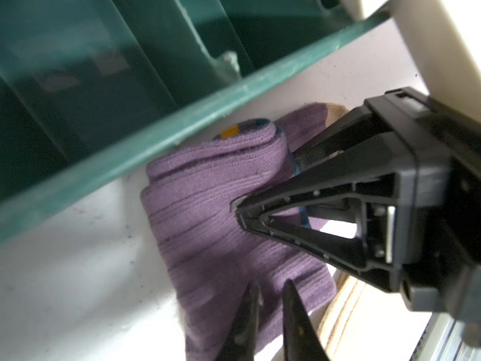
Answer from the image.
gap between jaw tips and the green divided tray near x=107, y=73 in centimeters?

The green divided tray lies roughly 12.9 cm from the fingertips.

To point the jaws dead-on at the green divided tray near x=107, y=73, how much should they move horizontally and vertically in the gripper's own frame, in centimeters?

To center the green divided tray near x=107, y=73 on the tool axis, the gripper moves 8.2 cm to the left and 8.3 cm up.

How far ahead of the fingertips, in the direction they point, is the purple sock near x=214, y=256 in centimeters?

Measured along the approach axis, the fingertips are short of the purple sock near x=214, y=256 by 1.5 cm.

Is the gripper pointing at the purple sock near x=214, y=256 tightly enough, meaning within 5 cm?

Yep.

